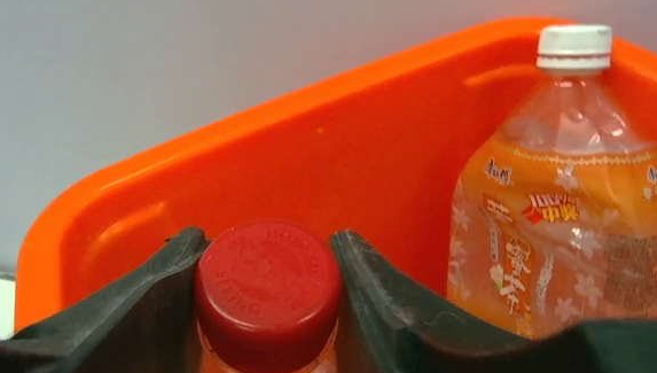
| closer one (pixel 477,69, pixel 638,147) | pixel 638,147 |
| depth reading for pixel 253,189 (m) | 0.255 |
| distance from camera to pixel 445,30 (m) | 0.297 |
